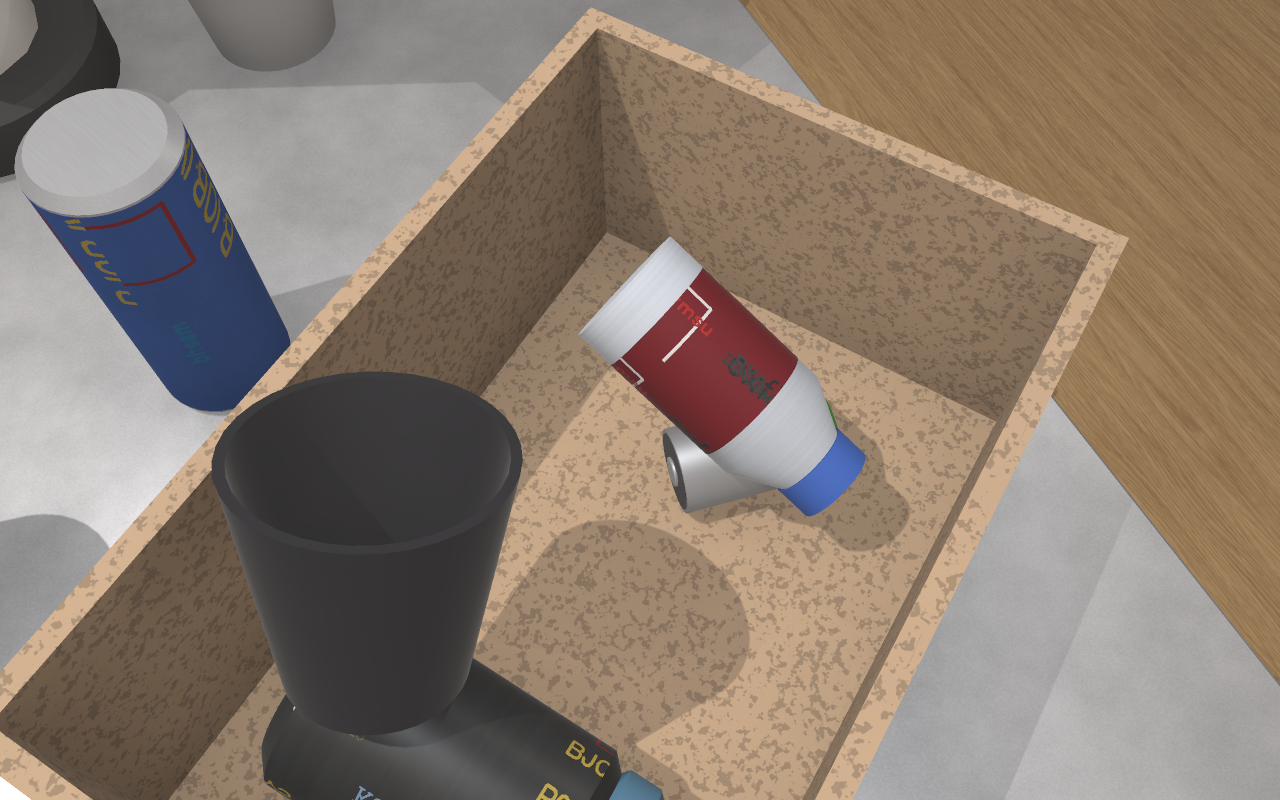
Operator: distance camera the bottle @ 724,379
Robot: 14.7 inches.
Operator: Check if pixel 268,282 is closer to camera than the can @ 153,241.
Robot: Nope.
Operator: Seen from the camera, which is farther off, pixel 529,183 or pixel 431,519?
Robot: Pixel 529,183.
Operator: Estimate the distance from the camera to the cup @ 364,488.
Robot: 13.0 inches.
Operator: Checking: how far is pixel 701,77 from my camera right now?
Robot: 15.5 inches.
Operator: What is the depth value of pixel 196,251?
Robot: 15.2 inches.
